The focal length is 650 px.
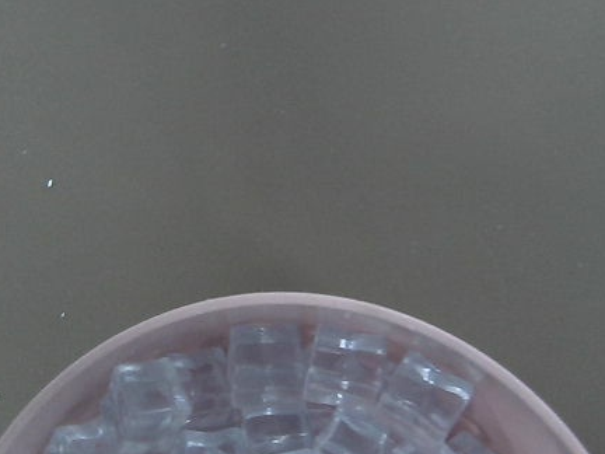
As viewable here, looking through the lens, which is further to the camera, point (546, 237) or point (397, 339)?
point (546, 237)

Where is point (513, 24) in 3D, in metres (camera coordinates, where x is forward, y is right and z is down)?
(0.295, 0.094, -0.090)

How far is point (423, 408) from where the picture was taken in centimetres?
20.6

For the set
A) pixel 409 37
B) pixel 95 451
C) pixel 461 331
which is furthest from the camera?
pixel 409 37

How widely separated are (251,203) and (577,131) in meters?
0.146

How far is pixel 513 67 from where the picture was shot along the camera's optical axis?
292 mm

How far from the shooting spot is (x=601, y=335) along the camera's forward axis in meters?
0.272

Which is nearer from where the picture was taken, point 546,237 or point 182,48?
point 546,237

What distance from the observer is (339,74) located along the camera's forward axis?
296mm

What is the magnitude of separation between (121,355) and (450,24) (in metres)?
0.204

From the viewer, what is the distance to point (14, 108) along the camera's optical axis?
30.2 centimetres

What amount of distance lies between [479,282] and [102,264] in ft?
0.541

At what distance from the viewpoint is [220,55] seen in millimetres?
300

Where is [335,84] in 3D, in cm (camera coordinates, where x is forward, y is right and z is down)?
(29.5, 1.5, -6.4)

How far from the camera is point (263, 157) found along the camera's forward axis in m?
0.292

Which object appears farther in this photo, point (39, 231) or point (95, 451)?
point (39, 231)

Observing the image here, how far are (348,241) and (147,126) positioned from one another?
0.105 meters

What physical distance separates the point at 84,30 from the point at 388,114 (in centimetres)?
14.6

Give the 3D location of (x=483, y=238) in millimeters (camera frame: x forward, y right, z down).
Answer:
(281, 78, 5)

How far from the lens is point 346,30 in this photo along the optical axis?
299 mm

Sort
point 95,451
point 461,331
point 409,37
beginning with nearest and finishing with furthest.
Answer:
1. point 95,451
2. point 461,331
3. point 409,37

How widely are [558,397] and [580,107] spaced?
0.411 ft

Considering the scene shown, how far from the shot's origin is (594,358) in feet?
0.888
